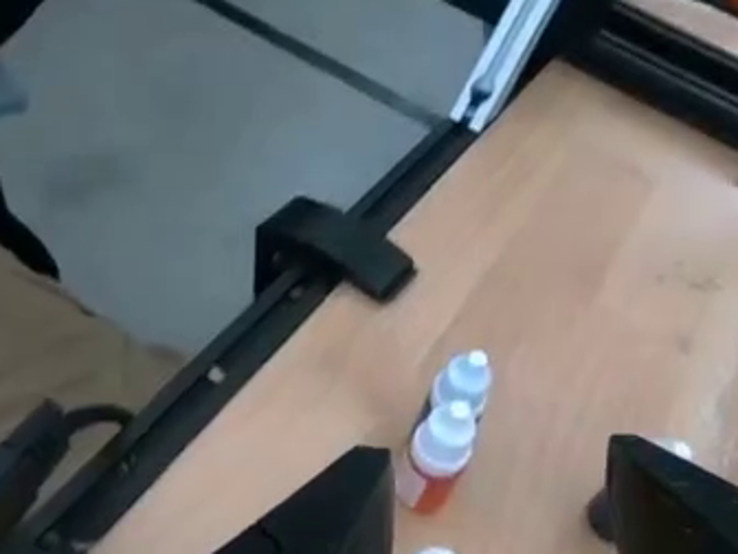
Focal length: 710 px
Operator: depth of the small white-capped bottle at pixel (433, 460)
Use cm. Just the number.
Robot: 20.7
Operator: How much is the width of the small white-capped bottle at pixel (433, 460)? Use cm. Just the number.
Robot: 1.8
